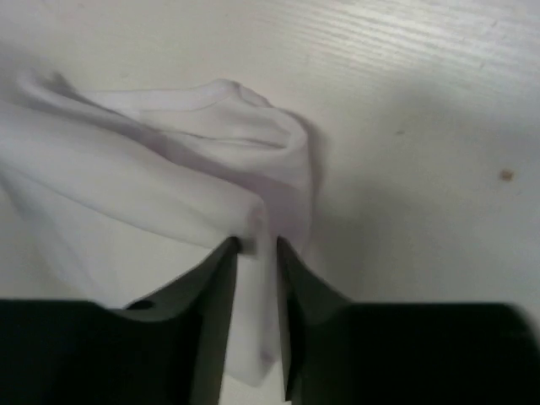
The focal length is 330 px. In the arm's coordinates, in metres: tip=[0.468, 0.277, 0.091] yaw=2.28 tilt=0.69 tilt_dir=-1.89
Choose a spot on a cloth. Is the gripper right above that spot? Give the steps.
Cloth: at (130, 183)
Where the gripper would land: (293, 211)
Offset right in the picture: about -0.080 m
Offset up in the picture: about 0.019 m
Picture right, in the arm's axes = (cos(yaw), sin(yaw)) = (cos(2.28), sin(2.28)) = (-0.651, 0.759)
Picture up, in the arm's axes = (-sin(yaw), cos(yaw)) = (-0.759, -0.651)
Move = offset right * picture right + offset up * picture up = -0.080 * (-0.651, 0.759) + 0.019 * (-0.759, -0.651) = (0.038, -0.073) m
Goal = tip + move = (0.468, 0.277) + (0.038, -0.073) = (0.506, 0.204) m
Length of the move = sqrt(0.038^2 + (-0.073)^2) = 0.082 m
Lined up (within 0.02 m)? 0.082 >= 0.02, so no
